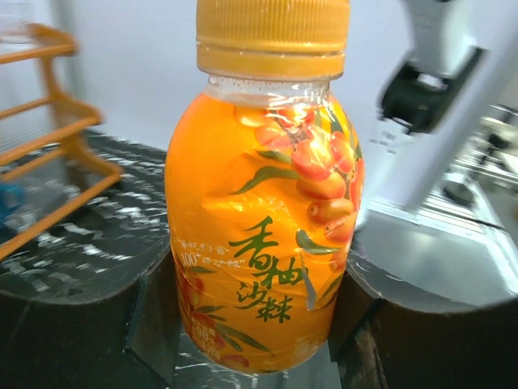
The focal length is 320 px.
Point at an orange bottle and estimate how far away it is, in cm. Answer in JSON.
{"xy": [265, 162], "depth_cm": 7.7}
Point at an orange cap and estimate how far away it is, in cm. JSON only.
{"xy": [278, 40], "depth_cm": 6.9}
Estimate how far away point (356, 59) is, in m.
0.700
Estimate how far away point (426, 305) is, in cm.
6.9
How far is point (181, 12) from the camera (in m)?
0.724
